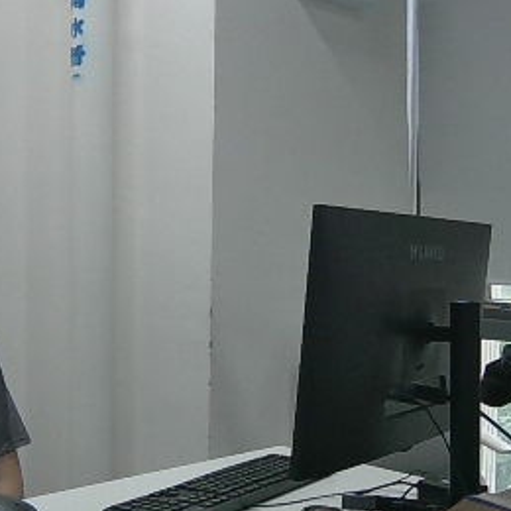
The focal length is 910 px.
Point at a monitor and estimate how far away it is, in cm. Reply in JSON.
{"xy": [394, 283], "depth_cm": 116.0}
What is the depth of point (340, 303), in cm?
106.1
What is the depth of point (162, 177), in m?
2.487
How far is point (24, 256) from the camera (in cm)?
258.4
